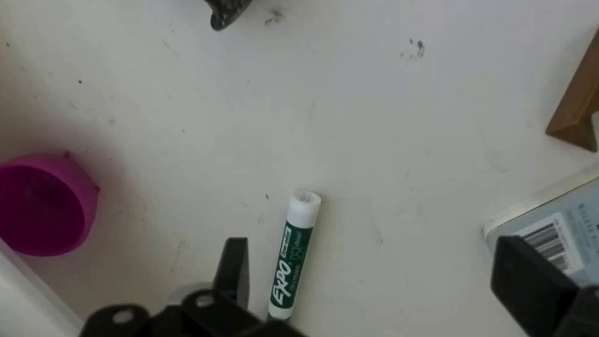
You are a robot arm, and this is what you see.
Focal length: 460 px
Say the depth of the spot at <386, 284>.
31.6 centimeters.
Along the viewing direction, how far away is the spot at <466, 209>?
29.1 centimeters.
Estimate the distance that separates the spot at <327, 86> and the spot at <421, 33>.
5.5 centimeters.
What's the camera depth reading for the spot at <536, 104>?
26.2 centimeters.
